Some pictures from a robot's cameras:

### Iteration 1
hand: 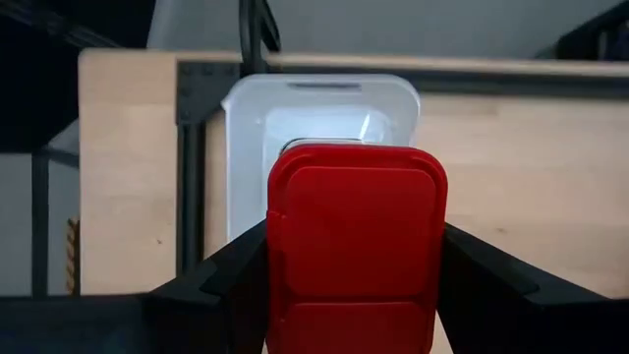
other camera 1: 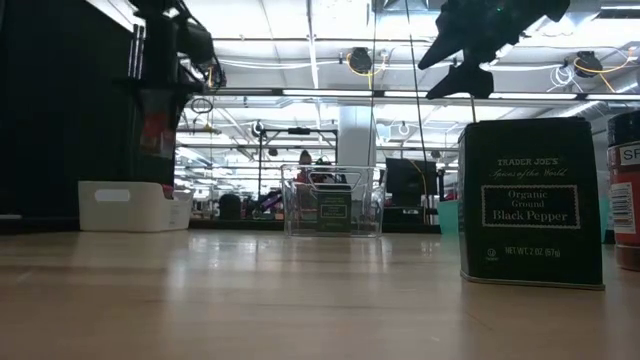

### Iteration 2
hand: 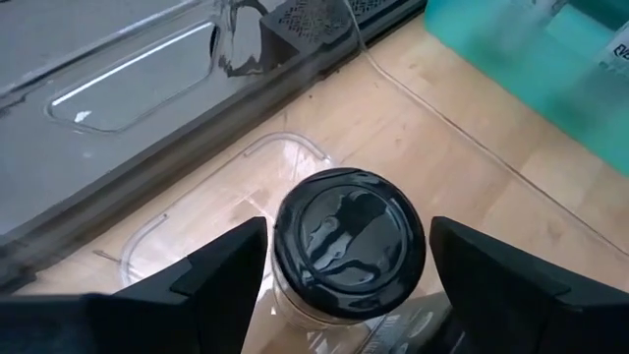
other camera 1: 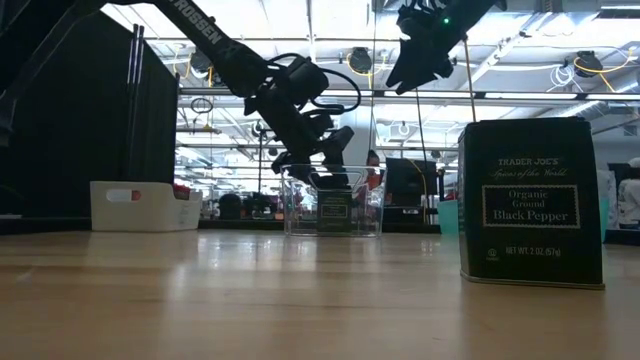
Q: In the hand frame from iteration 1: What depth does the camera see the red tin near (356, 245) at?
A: 0.086 meters
